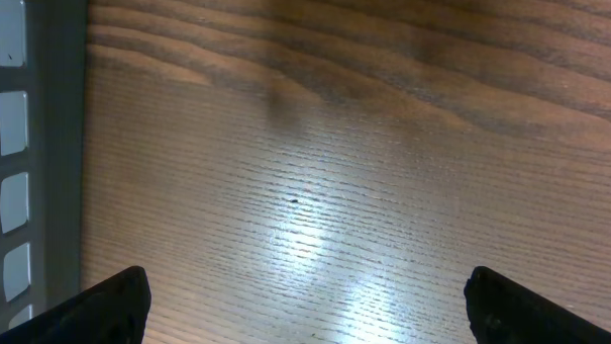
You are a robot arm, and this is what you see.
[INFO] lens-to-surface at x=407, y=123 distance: 164 mm.
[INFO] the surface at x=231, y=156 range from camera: 181 mm.
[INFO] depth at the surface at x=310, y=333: 201 mm.
